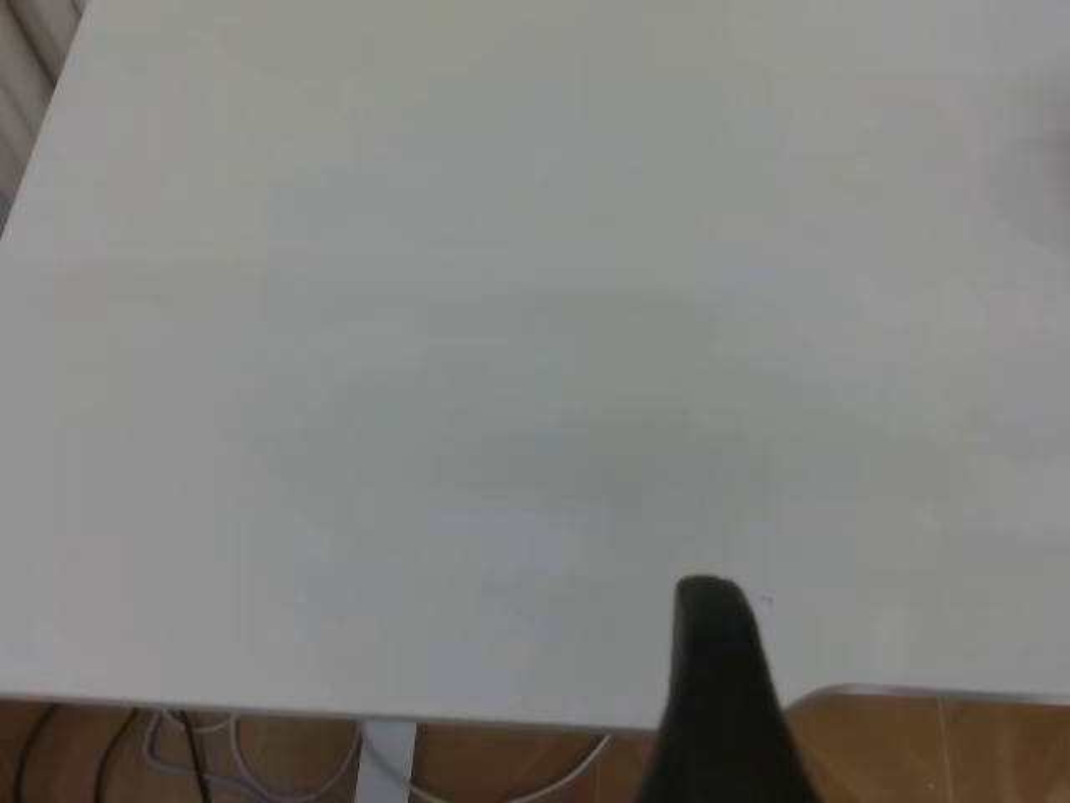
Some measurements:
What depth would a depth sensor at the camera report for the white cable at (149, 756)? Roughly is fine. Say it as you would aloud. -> one hundred twenty-six centimetres
